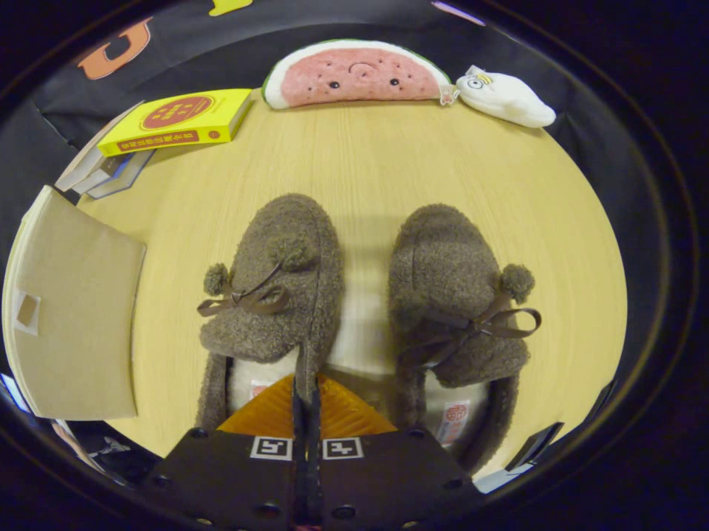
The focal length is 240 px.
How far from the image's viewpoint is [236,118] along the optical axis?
0.276 m

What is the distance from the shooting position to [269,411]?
87 millimetres

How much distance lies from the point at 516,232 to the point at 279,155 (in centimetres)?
30.3

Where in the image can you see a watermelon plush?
(356, 74)

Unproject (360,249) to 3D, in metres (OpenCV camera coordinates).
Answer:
(0.006, -0.016, 0.204)

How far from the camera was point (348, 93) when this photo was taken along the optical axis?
0.273 metres

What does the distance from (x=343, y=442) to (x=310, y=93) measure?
1.423 ft

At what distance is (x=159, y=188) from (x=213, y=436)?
387 millimetres

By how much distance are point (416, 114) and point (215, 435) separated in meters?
0.456

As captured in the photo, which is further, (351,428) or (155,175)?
(155,175)

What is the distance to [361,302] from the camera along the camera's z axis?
0.184m

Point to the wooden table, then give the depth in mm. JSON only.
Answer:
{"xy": [368, 162], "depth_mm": 252}

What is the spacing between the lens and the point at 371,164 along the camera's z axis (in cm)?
25.1

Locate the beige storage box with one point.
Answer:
(72,318)

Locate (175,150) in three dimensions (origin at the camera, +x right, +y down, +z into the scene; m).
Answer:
(-0.317, -0.252, 0.294)

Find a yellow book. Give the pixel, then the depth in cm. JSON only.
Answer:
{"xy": [176, 122], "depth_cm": 22.9}

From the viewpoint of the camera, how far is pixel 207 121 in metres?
0.245

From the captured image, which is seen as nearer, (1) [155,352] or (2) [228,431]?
(2) [228,431]

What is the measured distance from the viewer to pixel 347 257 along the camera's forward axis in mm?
201

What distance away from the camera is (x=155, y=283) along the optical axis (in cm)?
19.5

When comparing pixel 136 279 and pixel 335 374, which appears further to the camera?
pixel 136 279

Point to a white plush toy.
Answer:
(504, 96)
